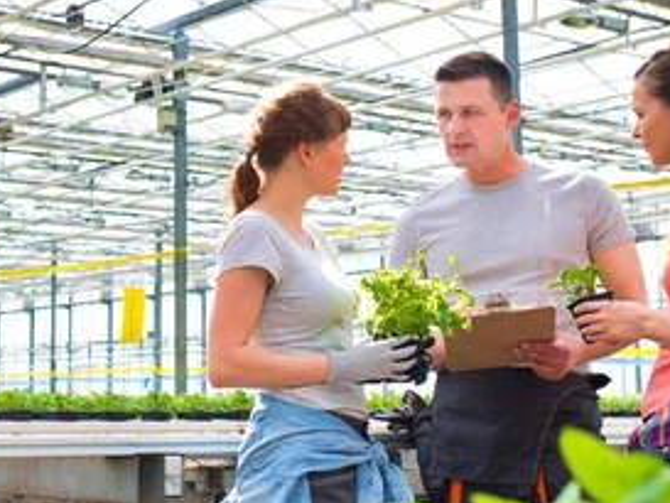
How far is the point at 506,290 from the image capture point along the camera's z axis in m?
2.47

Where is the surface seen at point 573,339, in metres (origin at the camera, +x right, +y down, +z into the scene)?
(0.40, 0.15, 2.35)

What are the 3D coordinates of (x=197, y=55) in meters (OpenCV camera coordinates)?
(-1.25, -1.78, 12.43)

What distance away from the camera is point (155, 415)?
9.29 meters

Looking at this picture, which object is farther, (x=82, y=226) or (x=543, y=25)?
(x=82, y=226)

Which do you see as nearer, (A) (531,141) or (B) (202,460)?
(B) (202,460)

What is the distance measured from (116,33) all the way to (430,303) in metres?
10.3

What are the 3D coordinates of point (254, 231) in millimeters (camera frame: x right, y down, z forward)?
(-131, -32, 2228)

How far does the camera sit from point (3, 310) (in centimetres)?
3522

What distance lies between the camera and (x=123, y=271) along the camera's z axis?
2891cm

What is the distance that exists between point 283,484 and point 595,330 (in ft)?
1.81

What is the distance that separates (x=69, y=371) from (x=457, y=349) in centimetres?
2665

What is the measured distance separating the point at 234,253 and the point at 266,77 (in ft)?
38.3

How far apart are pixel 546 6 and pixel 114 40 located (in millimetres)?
3916

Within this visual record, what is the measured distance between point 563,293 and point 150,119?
1422 centimetres

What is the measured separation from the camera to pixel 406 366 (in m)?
2.28

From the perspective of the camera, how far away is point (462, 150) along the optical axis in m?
2.43

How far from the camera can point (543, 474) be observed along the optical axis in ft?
7.52

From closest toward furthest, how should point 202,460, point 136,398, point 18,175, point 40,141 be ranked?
point 202,460 → point 136,398 → point 40,141 → point 18,175

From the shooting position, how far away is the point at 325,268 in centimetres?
239

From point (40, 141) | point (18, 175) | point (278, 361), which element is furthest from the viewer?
point (18, 175)

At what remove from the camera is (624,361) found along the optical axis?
20.3m

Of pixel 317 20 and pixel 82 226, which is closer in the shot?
pixel 317 20
